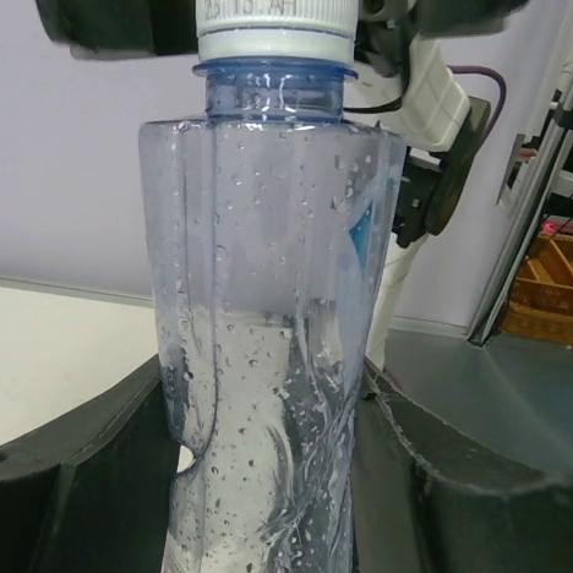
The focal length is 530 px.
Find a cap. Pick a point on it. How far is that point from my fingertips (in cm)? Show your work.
Where the fingertips would meet: pixel (264, 360), depth ~ 14.9 cm
Cap: pixel (244, 27), depth ~ 8.9 cm
Ahead = object depth - fingertip depth = 8.9 - 14.9 = -6.0 cm
Right of the fingertips ~ -0.1 cm
Down from the fingertips ~ -6.3 cm
Total distance = sqrt(ahead**2 + right**2 + down**2) = sqrt((-6.0)**2 + (-0.1)**2 + (-6.3)**2) = 8.7 cm
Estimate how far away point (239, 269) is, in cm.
9.2
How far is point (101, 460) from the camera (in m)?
0.077
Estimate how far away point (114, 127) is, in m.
0.814
